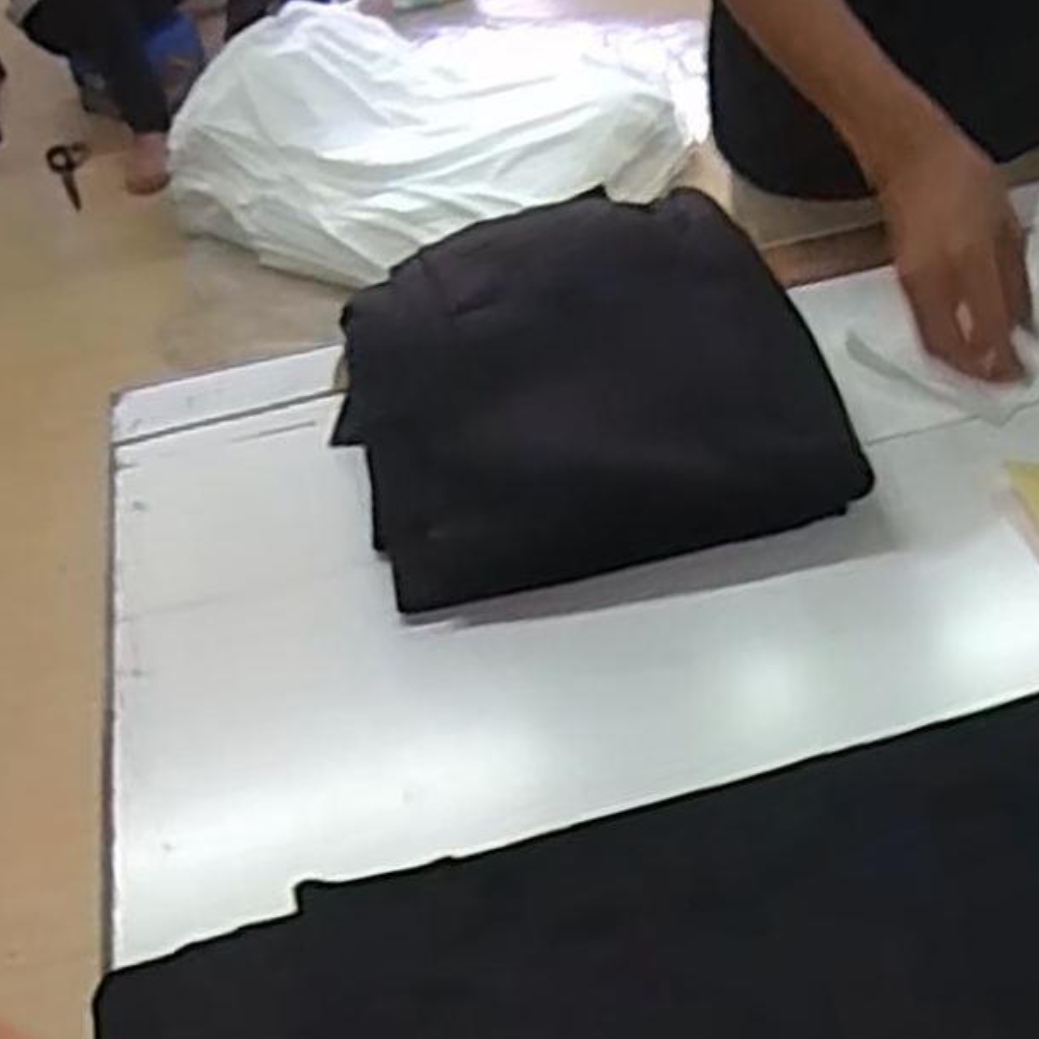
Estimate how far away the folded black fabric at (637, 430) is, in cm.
86.1
